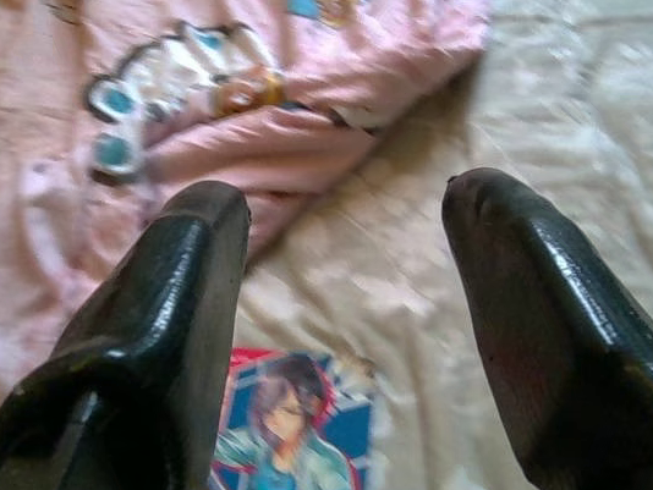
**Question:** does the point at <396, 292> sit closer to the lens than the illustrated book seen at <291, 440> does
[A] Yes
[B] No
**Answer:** [B] No

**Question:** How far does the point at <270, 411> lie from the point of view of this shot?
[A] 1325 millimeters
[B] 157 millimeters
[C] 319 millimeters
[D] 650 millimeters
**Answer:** [C] 319 millimeters

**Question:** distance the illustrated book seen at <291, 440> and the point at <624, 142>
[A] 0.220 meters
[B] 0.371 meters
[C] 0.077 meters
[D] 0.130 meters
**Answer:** [B] 0.371 meters

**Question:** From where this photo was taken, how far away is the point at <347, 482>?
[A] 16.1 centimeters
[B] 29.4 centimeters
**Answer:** [B] 29.4 centimeters

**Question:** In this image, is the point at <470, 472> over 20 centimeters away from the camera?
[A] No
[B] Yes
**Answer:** [B] Yes

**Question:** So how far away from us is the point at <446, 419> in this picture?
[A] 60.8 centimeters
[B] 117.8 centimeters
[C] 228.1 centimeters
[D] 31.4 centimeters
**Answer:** [D] 31.4 centimeters

